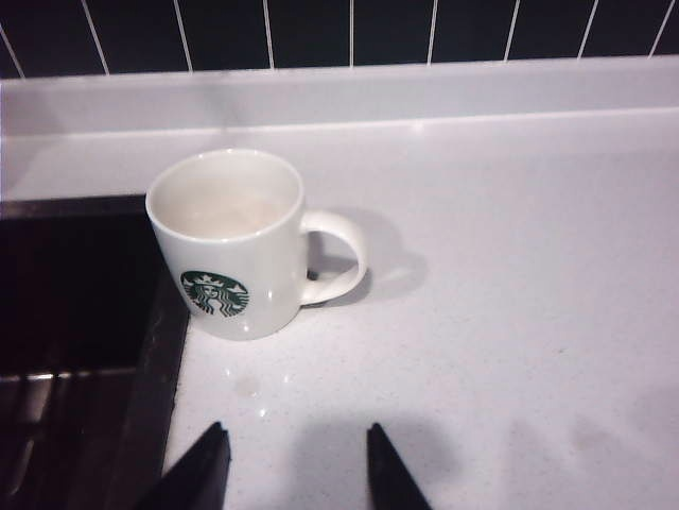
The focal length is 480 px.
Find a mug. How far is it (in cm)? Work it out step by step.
Pixel: (231, 222)
Opposite edges: (216, 151), (295, 313)
Size in the image = sqrt((295 - 216)**2 + (313 - 151)**2) = 180 px
True size ~ 11.2 cm
Distance from the camera = focal length * true size / size in the image = 480 * 11.2 / 180 = 29.9 cm
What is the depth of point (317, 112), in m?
0.489
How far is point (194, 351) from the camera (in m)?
0.301
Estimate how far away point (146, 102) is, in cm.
46.6
